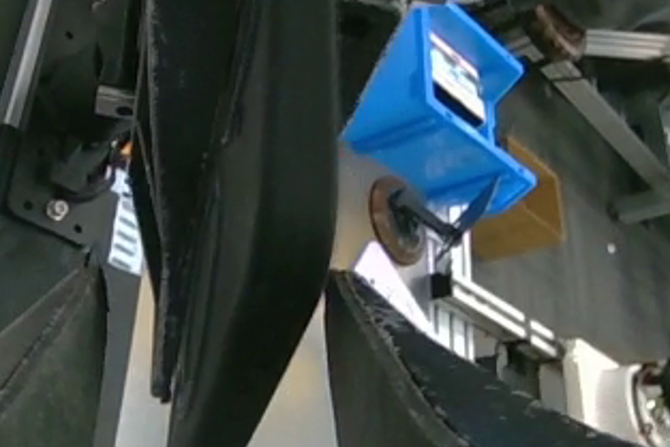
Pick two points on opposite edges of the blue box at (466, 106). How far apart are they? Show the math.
True size ~ 18.4 cm
Edges: (411, 185), (506, 50)
Size in pixels = sqrt((506 - 411)**2 + (185 - 50)**2) = 165 px
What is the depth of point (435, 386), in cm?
9.1
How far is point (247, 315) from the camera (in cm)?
13.2
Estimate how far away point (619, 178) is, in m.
3.978
